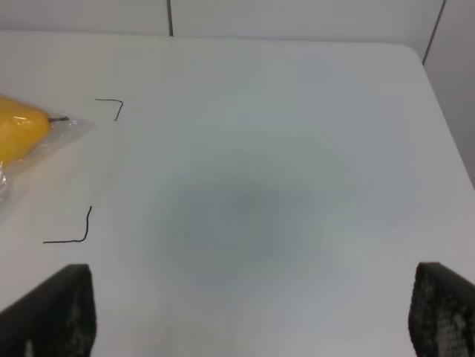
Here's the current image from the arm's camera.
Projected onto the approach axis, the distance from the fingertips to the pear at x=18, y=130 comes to 366 mm.
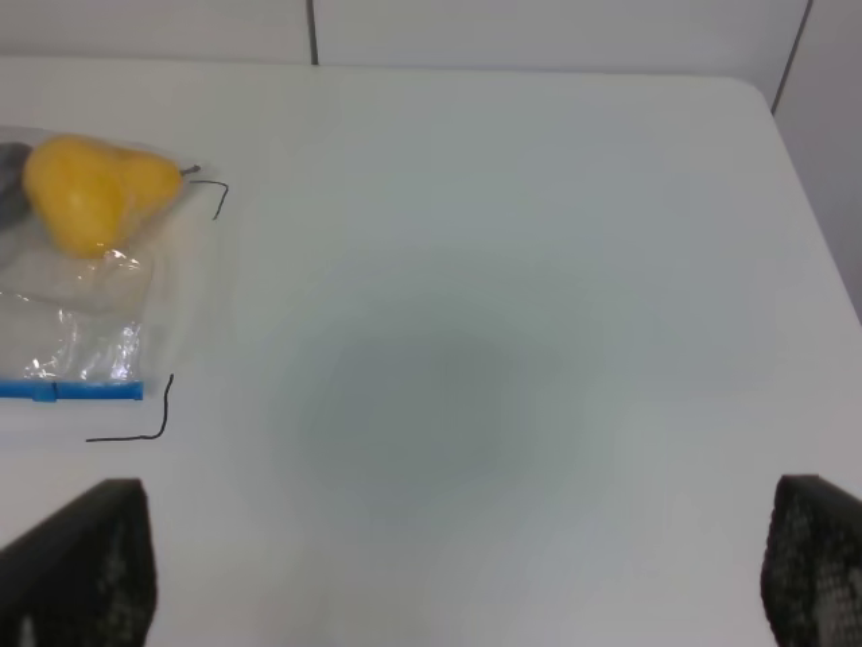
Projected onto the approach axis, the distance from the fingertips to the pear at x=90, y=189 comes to 395 mm.
